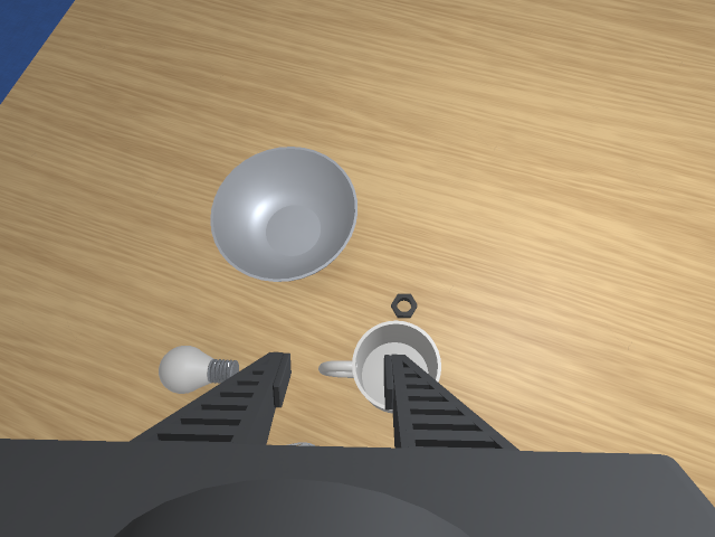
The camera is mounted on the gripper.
In this picture, how far from the camera is the nut at column 409, row 300?
(A) 1018 millimeters
(B) 509 millimeters
(C) 255 millimeters
(D) 2033 millimeters
B
Pick the farther one: pixel column 478, row 69 or the mug at column 373, row 361.
(A) the mug at column 373, row 361
(B) pixel column 478, row 69
B
Does the bowl at column 284, row 214 or the bulb at column 193, row 369 sit farther from the camera?
(A) the bowl
(B) the bulb
A
How far back from the lens is pixel column 390, row 131?
(A) 1121 millimeters
(B) 597 millimeters
(C) 2105 millimeters
(D) 3955 millimeters
B
How far does the camera sit from pixel column 122, row 115?
(A) 77 millimeters
(B) 315 millimeters
(C) 635 millimeters
(D) 156 millimeters
C
Can you estimate how far the bulb at column 193, row 369 is from the nut at column 409, row 300?
(A) 459 millimeters
(B) 243 millimeters
B
Not the pixel distance, the real one: how far is the mug at column 373, row 361 from the bowl at column 284, row 214?
(A) 102 millimeters
(B) 49 millimeters
(C) 213 millimeters
(D) 23 millimeters
C
